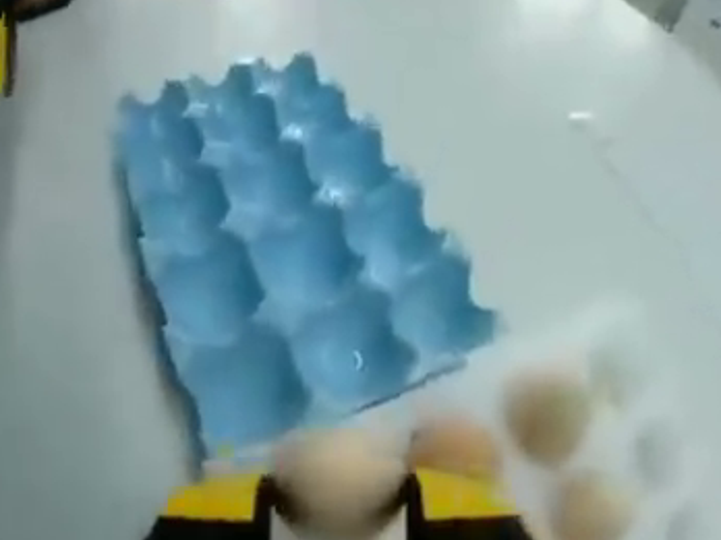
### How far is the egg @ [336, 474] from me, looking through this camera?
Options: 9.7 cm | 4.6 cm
9.7 cm

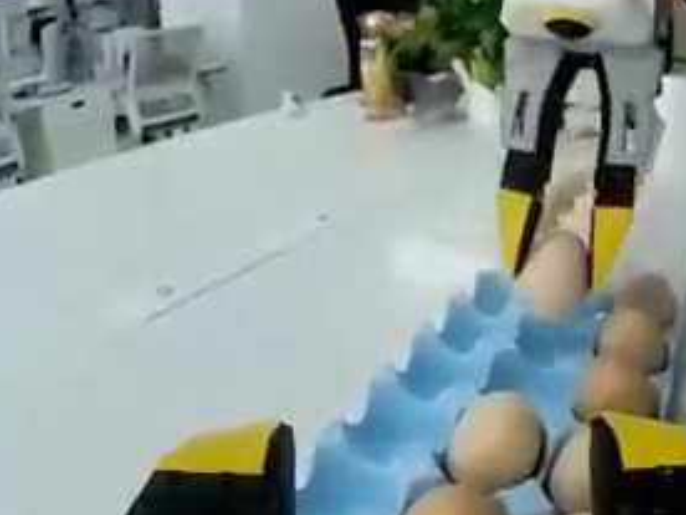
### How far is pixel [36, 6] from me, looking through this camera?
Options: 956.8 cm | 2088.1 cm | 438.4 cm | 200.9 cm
438.4 cm

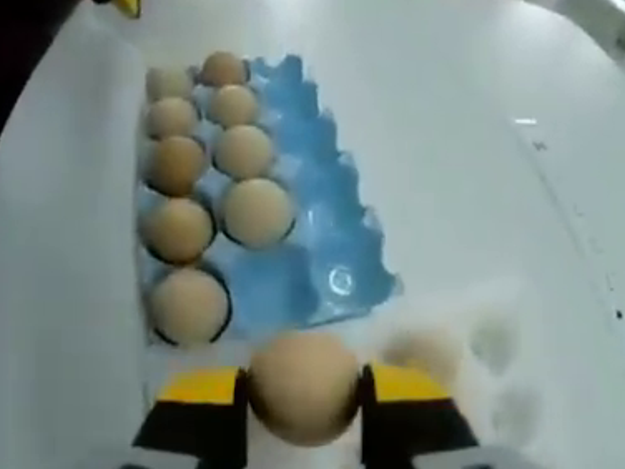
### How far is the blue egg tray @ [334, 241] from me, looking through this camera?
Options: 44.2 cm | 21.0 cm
21.0 cm

